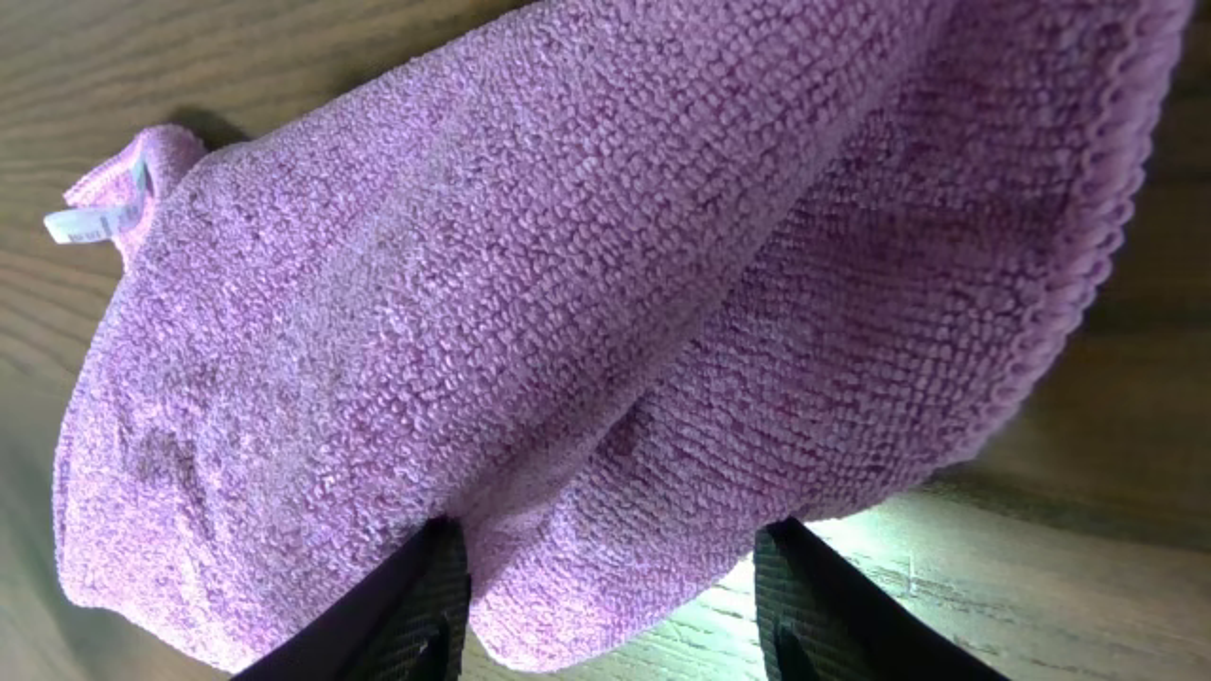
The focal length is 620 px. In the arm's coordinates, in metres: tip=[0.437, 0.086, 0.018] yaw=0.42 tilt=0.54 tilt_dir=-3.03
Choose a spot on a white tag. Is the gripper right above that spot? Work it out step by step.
White tag: pixel (82, 226)
Going straight down, the gripper lands at: (631, 528)
Error right in the image ≈ -0.197 m
Error up in the image ≈ 0.041 m
Image right, in the arm's axes = (cos(yaw), sin(yaw)) = (cos(0.42), sin(0.42)) = (0.913, 0.408)
Image up, in the arm's axes = (-sin(yaw), cos(yaw)) = (-0.408, 0.913)
Move = error right · image right + error up · image up = -0.197 · (0.913, 0.408) + 0.041 · (-0.408, 0.913) = (-0.197, -0.043) m
Goal = tip + move = (0.437, 0.086) + (-0.197, -0.043) = (0.240, 0.043) m
Length of the move = √((-0.197)² + (-0.043)²) = 0.202 m
Lined up (within 0.02 m)? 0.202 ≥ 0.02, so no
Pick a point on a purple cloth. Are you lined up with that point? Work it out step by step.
Purple cloth: pixel (646, 282)
Going straight down, the gripper lands at: (631, 528)
Error right in the image ≈ 0.005 m
Error up in the image ≈ 0.044 m
Image right, in the arm's axes = (cos(yaw), sin(yaw)) = (cos(0.42), sin(0.42)) = (0.913, 0.408)
Image up, in the arm's axes = (-sin(yaw), cos(yaw)) = (-0.408, 0.913)
Move = error right · image right + error up · image up = 0.005 · (0.913, 0.408) + 0.044 · (-0.408, 0.913) = (-0.013, 0.042) m
Goal = tip + move = (0.437, 0.086) + (-0.013, 0.042) = (0.424, 0.128) m
Length of the move = √((-0.013)² + 0.042²) = 0.044 m
Lined up (within 0.02 m)? 0.044 ≥ 0.02, so no
